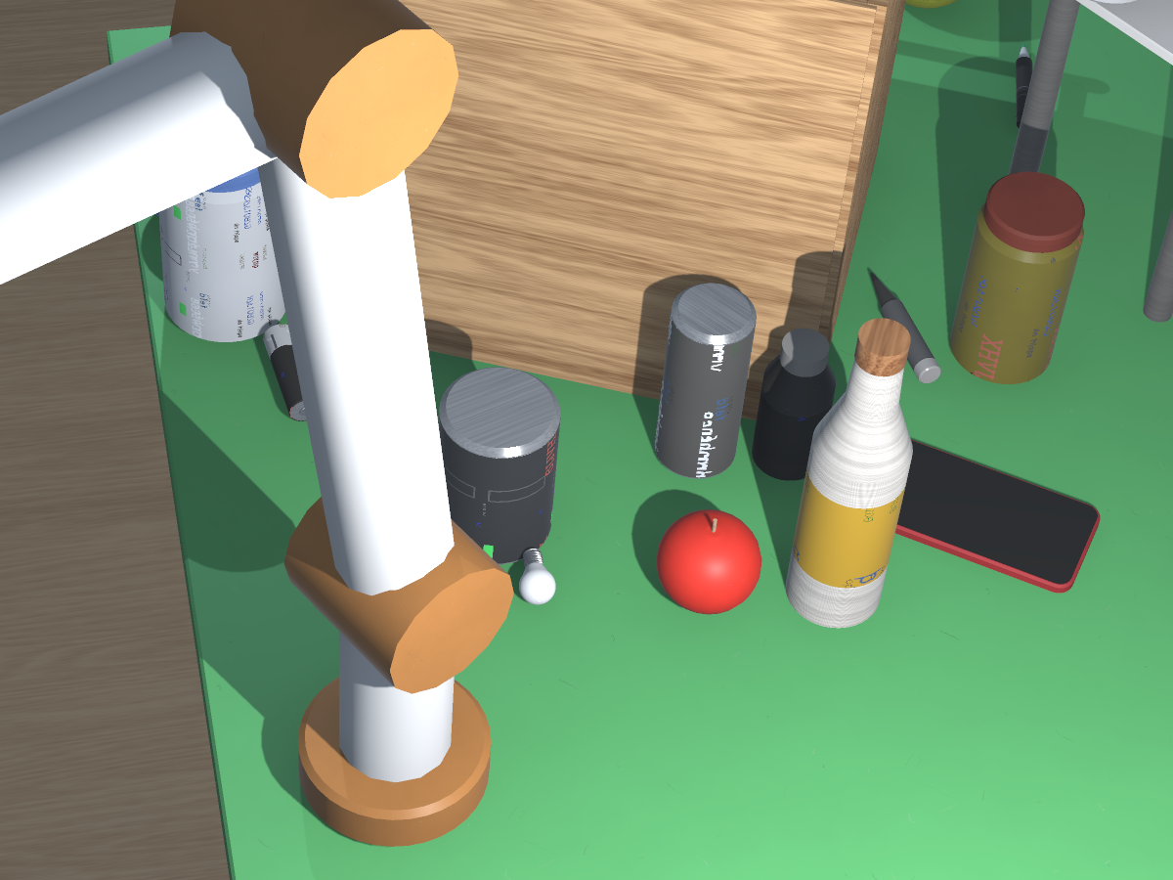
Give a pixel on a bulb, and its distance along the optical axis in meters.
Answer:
(536, 579), 1.784 meters

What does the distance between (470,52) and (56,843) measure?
124.7 centimetres

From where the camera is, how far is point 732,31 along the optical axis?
5.507 ft

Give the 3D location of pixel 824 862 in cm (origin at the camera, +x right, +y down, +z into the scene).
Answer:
(13.8, 24.6, 168.6)

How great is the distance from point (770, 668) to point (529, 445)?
0.671ft

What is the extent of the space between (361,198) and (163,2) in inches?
92.13

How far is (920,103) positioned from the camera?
213.4 centimetres

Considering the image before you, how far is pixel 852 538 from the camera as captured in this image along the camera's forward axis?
173.7 centimetres

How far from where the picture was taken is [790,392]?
182.5cm

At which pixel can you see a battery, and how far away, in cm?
[285, 369], 189.0 cm

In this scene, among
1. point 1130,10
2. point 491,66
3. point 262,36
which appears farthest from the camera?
point 1130,10

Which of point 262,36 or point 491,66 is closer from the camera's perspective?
point 262,36

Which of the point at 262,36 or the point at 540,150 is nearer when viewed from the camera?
the point at 262,36

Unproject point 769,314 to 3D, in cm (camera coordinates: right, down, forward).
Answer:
(11.6, -8.0, 183.9)

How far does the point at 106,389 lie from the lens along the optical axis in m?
3.117

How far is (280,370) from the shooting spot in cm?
189.3

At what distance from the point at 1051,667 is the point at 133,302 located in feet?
5.394

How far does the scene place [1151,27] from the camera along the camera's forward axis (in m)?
1.850

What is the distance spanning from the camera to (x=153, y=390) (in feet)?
10.239
